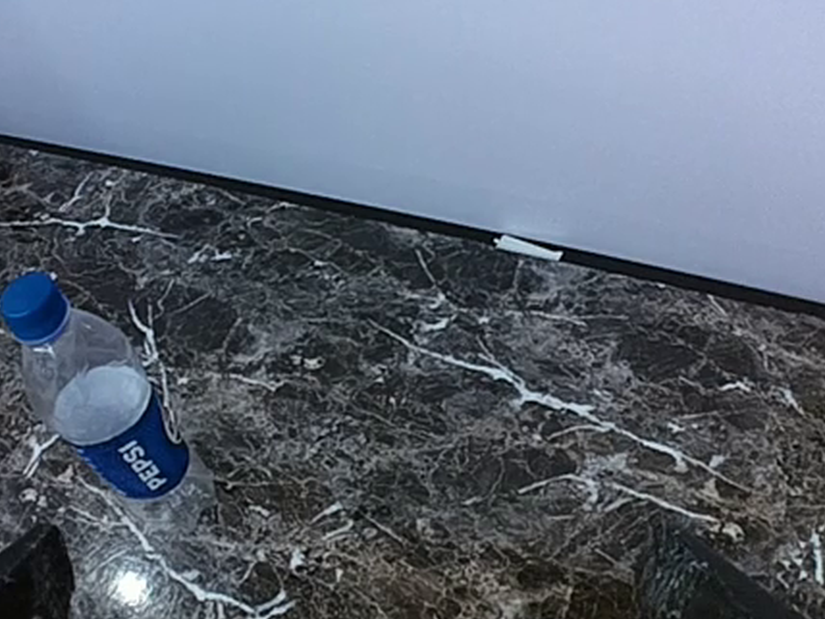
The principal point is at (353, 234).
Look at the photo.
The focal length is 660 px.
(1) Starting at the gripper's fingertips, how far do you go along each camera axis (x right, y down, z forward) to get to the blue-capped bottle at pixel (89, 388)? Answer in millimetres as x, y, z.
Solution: (-131, 24, 213)
